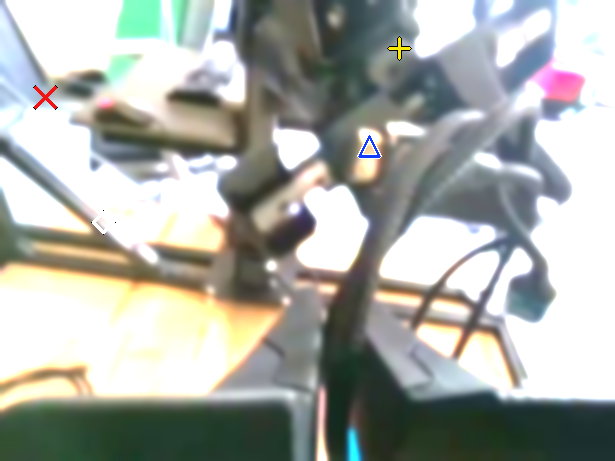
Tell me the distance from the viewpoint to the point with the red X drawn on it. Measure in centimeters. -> Its depth is about 303 cm.
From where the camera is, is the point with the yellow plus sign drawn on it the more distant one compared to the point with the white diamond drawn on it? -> No.
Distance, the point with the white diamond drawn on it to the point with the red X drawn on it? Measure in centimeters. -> approx 316 cm
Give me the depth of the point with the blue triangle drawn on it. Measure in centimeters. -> Looks like 17 cm.
